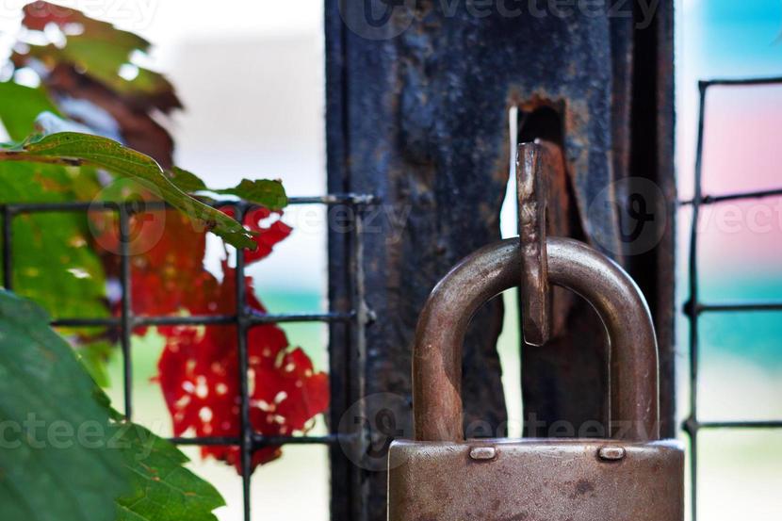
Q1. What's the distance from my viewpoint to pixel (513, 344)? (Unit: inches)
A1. 14.7

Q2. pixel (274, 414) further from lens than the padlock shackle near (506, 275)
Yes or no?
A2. yes

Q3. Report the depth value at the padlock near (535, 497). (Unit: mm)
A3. 323

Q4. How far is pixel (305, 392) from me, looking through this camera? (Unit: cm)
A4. 38.8

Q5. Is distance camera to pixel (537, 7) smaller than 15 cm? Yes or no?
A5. no

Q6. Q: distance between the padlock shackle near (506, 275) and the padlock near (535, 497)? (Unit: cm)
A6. 4.7

